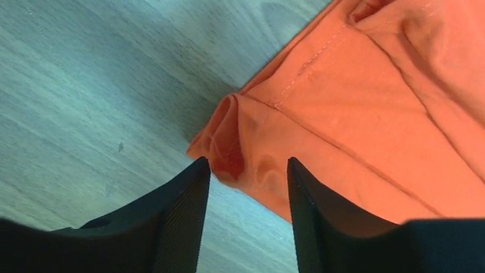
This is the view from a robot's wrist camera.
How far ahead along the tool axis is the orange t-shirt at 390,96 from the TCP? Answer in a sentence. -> In the gripper's forward direction, the gap from the tips to the orange t-shirt at 390,96 measures 2.1 in.
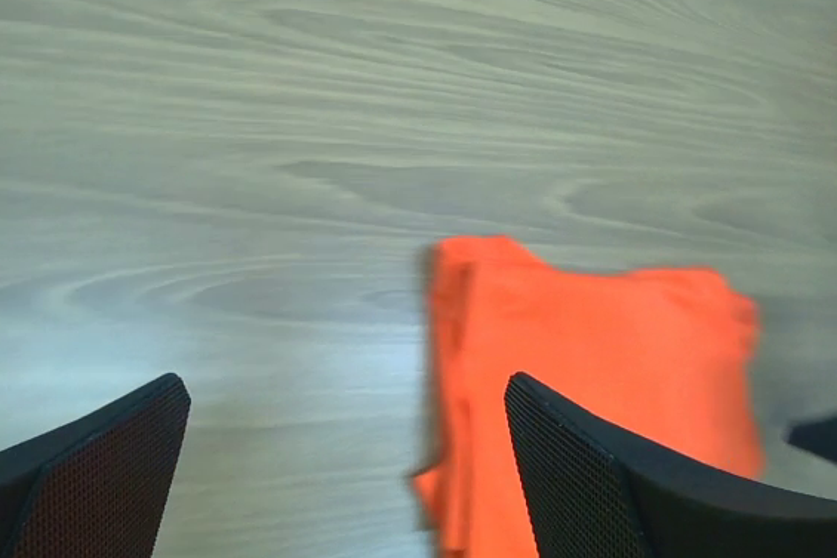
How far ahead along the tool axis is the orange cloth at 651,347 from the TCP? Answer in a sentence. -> In the gripper's forward direction, the gap from the tips to the orange cloth at 651,347 measures 5.5 in.
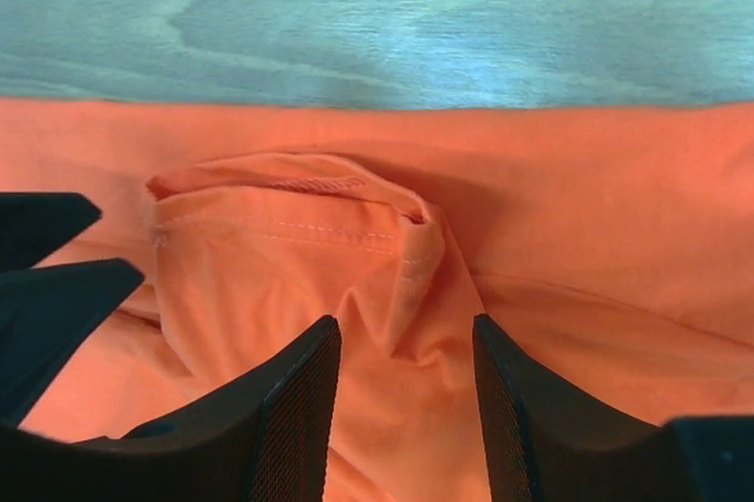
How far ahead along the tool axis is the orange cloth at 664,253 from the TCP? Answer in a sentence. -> In the gripper's forward direction, the gap from the tips to the orange cloth at 664,253 measures 0.9 in.
